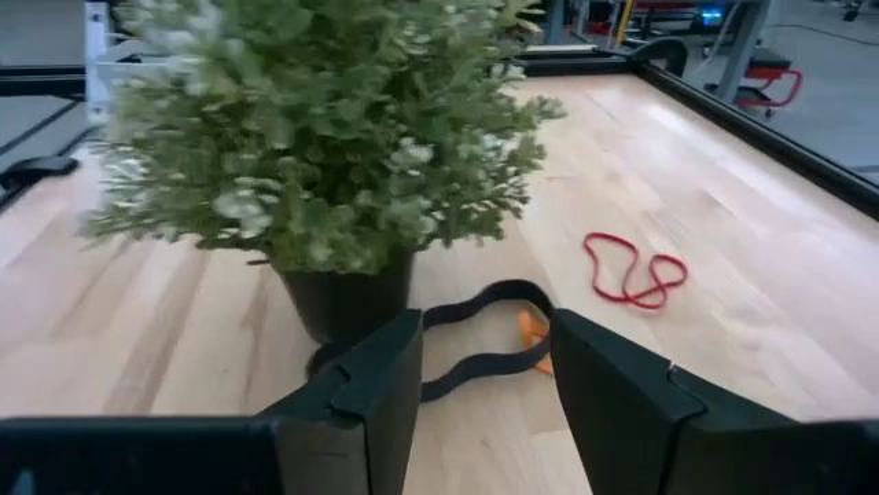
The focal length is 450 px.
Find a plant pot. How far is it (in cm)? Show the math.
Location: (346, 303)
Edges: (298, 309), (407, 294)
Span in pixels = sqrt((407 - 298)^2 + (309 - 294)^2) = 110 px
Actual span: about 6.0 cm
Distance = focal length * actual span / span in pixels = 450 * 6.0 / 110 = 24.5 cm
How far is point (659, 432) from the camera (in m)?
0.06
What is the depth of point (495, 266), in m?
0.32
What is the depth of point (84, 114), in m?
0.54
